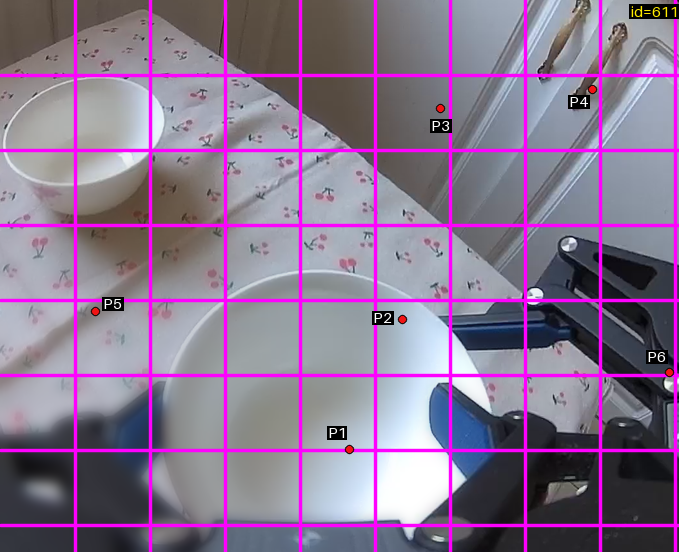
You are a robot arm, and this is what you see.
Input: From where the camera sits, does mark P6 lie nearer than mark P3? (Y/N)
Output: Y
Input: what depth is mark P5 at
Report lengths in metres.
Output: 0.259 meters
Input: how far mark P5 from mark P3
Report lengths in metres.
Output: 0.624 meters
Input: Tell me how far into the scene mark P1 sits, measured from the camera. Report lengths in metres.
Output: 0.160 meters
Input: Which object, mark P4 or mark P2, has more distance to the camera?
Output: mark P4
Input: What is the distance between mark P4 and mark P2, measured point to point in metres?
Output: 0.547 meters
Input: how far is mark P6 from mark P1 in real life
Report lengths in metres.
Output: 0.113 meters
